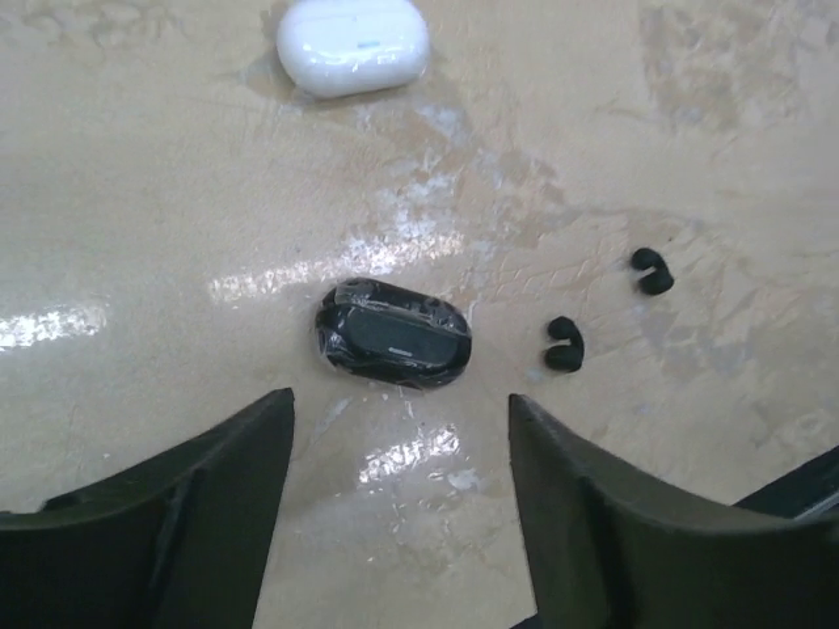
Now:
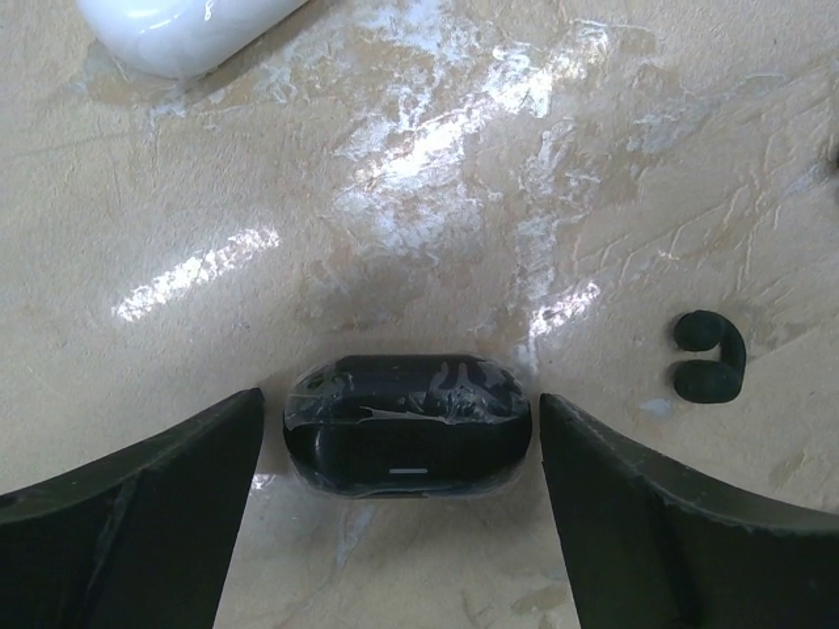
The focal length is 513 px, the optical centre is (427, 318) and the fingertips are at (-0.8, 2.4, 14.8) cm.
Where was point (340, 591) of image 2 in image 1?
[303, 467]
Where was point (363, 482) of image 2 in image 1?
[369, 353]
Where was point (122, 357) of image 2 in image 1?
[202, 244]
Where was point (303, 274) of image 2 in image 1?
[344, 229]
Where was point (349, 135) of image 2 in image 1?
[393, 161]
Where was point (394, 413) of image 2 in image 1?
[403, 309]
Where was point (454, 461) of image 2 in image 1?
[428, 354]
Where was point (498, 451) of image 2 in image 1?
[454, 355]
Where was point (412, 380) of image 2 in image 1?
[413, 297]
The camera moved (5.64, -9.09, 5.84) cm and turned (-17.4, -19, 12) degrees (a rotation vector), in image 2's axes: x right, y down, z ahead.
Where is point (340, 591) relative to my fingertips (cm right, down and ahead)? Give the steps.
Same point in image 1: (303, 467)
Lens distortion: small
Without the rotation = (303, 467) rotated by (17.4, 19, -12) degrees = (493, 309)
Parallax in y = 309 − 591 = -282 px
Pixels from centre = 309 − 318 = -9 px
Depth = (focal length × move down − pixels from centre × move ahead) / parallax = (513 × (-9.09) − (-9) × 5.84) / (-282) = (-4663.17 − (-52.56)) / (-282) = -4610.61 / (-282) = 16.3 cm
Right of the camera = (x − centre x) × depth / focal length = (340 − 427) × 16.3 / 513 = -2.8 cm
Down from the camera = (y − centre y) × depth / focal length = (591 − 318) × 16.3 / 513 = 8.7 cm
Offset = (right, down, depth) − fingertips = (-2.8, 8.7, 16.3) − (-0.8, 2.4, 14.8) = (-2.0, 6.3, 1.5) cm
Between the fingers? no
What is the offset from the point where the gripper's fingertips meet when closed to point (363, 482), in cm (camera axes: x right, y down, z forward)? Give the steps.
Same point in image 1: (369, 353)
Lens distortion: small
Without the rotation = (369, 353) rotated by (17.4, 19, -12) degrees = (534, 187)
Parallax in y = 187 − 482 = -295 px
Pixels from centre = 187 − 318 = -131 px
Depth = (focal length × move down − pixels from centre × move ahead) / parallax = (513 × (-9.09) − (-131) × 5.84) / (-295) = (-4663.17 − (-765.04)) / (-295) = -3898.13 / (-295) = 13.2 cm
Right of the camera = (x − centre x) × depth / focal length = (363 − 427) × 13.2 / 513 = -1.6 cm
Down from the camera = (y − centre y) × depth / focal length = (482 − 318) × 13.2 / 513 = 4.2 cm
Offset = (right, down, depth) − fingertips = (-1.6, 4.2, 13.2) − (-0.8, 2.4, 14.8) = (-0.8, 1.8, -1.6) cm
Between the fingers? yes
